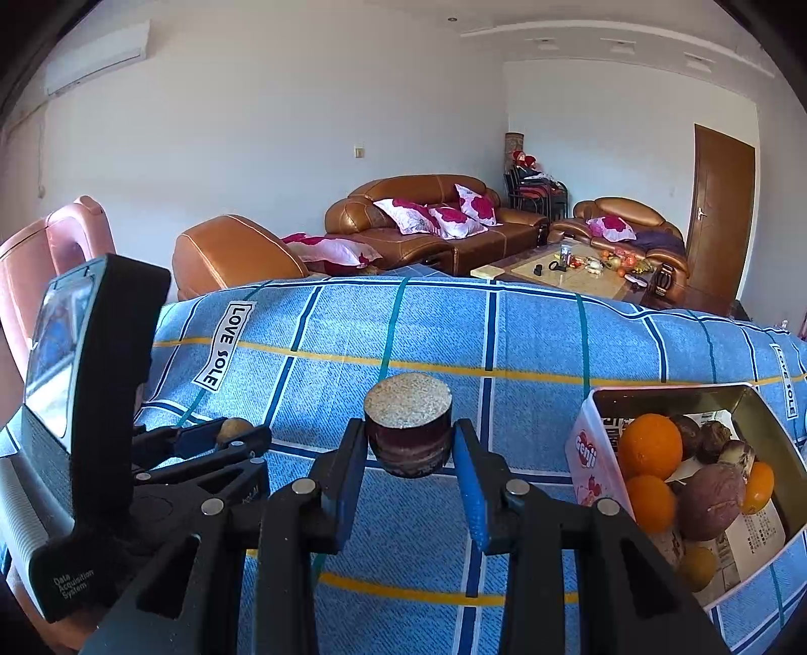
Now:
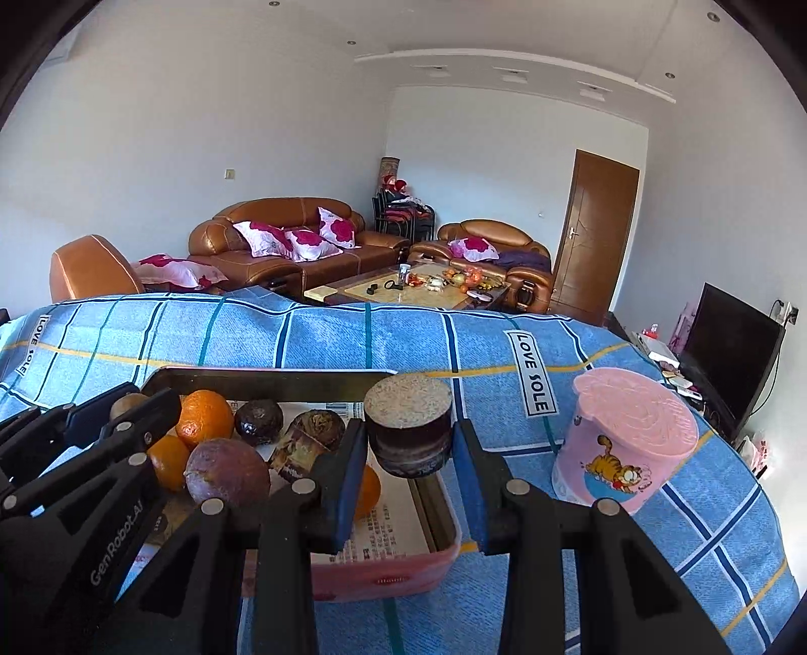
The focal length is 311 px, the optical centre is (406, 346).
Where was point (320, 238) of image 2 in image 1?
[464, 215]
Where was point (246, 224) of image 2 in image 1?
[388, 202]
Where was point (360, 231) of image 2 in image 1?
[497, 207]
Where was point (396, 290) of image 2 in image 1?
[559, 271]
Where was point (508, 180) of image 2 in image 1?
[634, 156]
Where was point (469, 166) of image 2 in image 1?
[595, 141]
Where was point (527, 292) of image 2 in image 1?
[666, 276]
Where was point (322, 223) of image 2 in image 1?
[461, 200]
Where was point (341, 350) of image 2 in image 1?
[699, 360]
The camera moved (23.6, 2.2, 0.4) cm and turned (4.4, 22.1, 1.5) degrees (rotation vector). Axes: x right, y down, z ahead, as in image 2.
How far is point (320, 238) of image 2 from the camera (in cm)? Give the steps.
Match in image 1: (464, 215)
Lens distortion: too large to triangulate
Depth by eye ≈ 239.2 cm
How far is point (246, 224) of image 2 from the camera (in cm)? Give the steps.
Match in image 1: (388, 202)
Lens distortion: too large to triangulate
Depth by eye ≈ 193.9 cm
